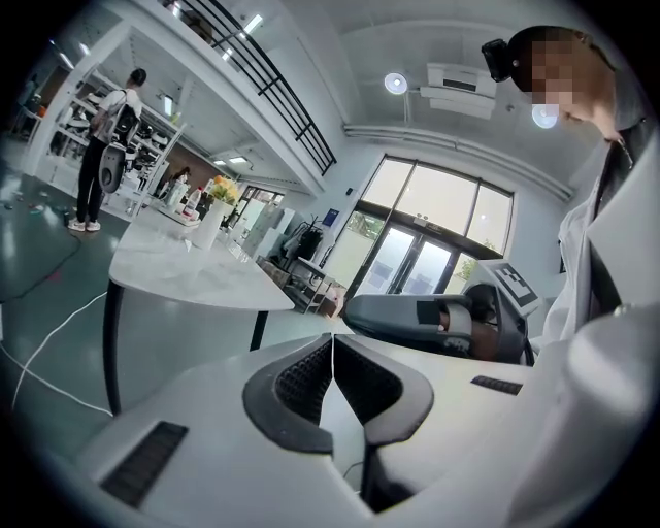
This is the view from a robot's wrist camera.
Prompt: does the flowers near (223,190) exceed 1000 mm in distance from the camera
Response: no

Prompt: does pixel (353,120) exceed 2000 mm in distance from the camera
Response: yes

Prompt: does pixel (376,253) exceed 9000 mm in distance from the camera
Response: no

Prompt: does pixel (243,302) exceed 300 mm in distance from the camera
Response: yes

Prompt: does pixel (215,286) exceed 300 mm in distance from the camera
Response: yes

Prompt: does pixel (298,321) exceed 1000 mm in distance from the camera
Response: yes

